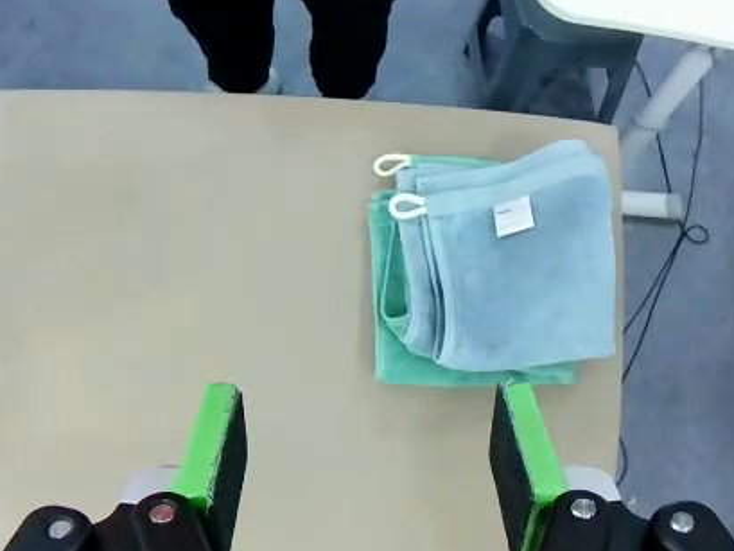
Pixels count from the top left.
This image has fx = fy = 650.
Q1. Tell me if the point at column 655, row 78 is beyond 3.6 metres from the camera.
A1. No.

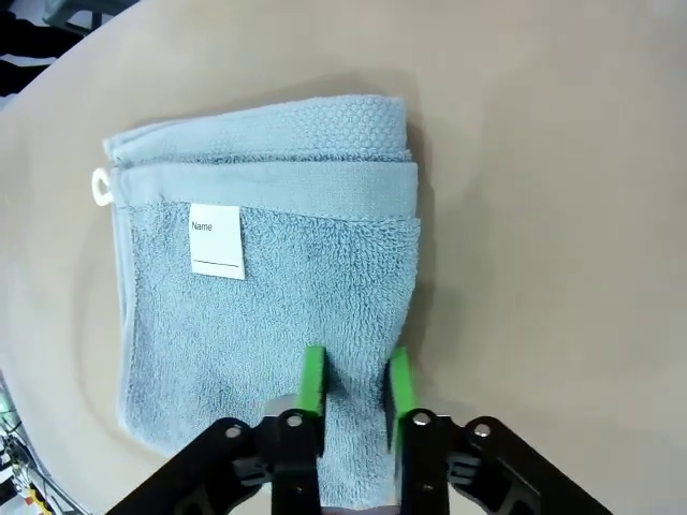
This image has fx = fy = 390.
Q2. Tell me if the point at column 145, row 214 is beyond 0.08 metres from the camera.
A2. Yes.

